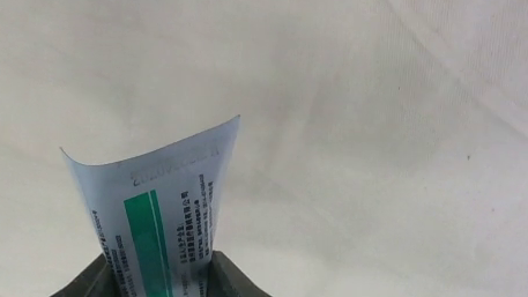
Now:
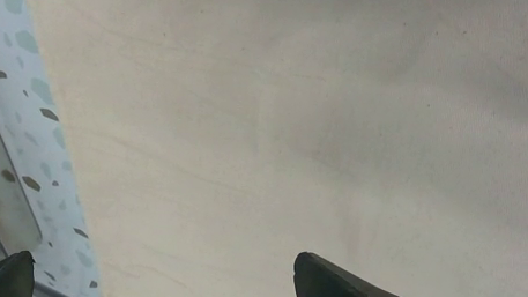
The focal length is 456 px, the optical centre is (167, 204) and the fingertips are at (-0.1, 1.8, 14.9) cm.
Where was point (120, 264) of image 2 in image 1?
out of view
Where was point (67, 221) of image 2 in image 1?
out of view
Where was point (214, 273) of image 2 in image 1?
[53, 282]
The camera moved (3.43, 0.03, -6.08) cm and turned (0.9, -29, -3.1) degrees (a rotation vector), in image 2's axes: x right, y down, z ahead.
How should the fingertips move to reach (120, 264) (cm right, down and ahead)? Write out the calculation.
Same point in image 1: out of view, so can't triangulate
Depth by eye: about 38.0 cm
Right of the camera = (x - centre x) * depth / focal length = (120 - 167) * 38.0 / 456 = -3.9 cm
Down from the camera = (y - centre y) * depth / focal length = (264 - 204) * 38.0 / 456 = 5.0 cm
From the fingertips = (right, down, depth) - fingertips = (-3.9, 5.0, 38.0) - (-0.1, 1.8, 14.9) = (-3.8, 3.2, 23.1) cm
Is that point where the fingertips would close? no
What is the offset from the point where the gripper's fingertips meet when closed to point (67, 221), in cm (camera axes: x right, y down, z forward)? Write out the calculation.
Same point in image 1: out of view, so can't triangulate
Depth by eye: about 38.7 cm
Right of the camera = (x - centre x) * depth / focal length = (67 - 167) * 38.7 / 456 = -8.5 cm
Down from the camera = (y - centre y) * depth / focal length = (221 - 204) * 38.7 / 456 = 1.4 cm
From the fingertips = (right, down, depth) - fingertips = (-8.5, 1.4, 38.7) - (-0.1, 1.8, 14.9) = (-8.4, -0.4, 23.8) cm
Is that point where the fingertips would close? no
